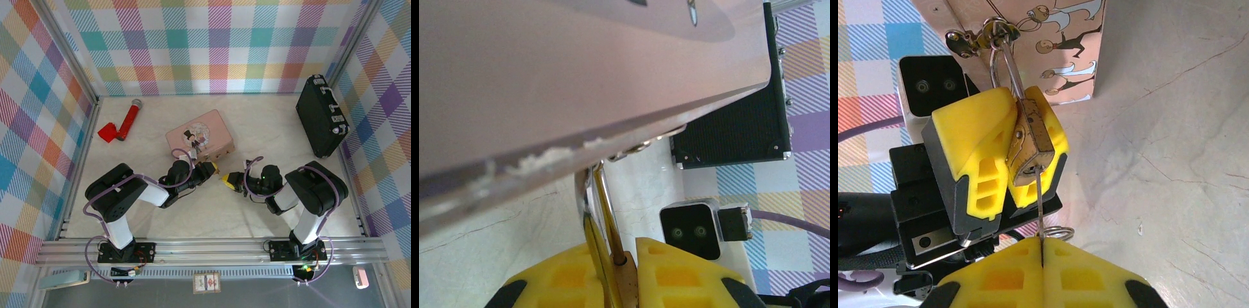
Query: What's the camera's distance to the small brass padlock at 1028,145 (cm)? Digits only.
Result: 10.0
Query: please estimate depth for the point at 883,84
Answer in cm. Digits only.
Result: 67.2
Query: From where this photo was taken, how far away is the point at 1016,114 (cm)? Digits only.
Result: 10.5
